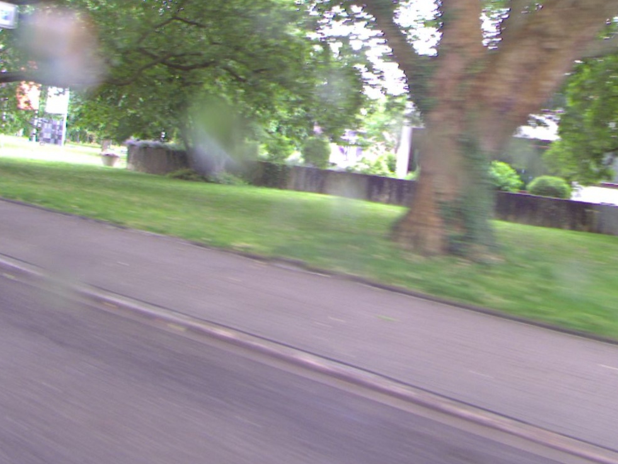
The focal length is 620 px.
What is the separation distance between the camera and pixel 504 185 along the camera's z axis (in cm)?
2759

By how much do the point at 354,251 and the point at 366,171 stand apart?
21808mm

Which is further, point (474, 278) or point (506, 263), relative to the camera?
point (506, 263)

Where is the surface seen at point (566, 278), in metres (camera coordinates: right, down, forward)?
(3.80, 0.67, 8.87)

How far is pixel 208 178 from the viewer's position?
3227cm

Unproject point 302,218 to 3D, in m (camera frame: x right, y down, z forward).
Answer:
(-0.13, -0.35, 16.58)

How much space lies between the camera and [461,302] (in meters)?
7.64

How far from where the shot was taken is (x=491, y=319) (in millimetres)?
7195

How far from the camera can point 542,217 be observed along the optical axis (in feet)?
86.1

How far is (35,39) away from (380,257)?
23.0 metres

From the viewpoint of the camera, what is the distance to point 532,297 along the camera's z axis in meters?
7.68

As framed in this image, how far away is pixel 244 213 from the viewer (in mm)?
16419

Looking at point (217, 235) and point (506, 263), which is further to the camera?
point (217, 235)

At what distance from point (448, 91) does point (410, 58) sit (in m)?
0.91

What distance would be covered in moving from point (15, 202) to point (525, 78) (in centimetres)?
1054

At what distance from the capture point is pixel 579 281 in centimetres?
890

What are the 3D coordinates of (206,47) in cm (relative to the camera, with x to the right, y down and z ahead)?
(-351, -615, 2169)

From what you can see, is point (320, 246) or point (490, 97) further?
point (320, 246)

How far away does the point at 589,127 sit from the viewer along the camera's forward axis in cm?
2002

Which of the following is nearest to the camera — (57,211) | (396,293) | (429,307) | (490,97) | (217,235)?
(429,307)

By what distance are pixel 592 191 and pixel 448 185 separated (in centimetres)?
2405

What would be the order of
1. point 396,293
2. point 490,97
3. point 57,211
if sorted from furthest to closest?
point 57,211, point 490,97, point 396,293

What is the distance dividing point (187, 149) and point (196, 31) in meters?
9.67
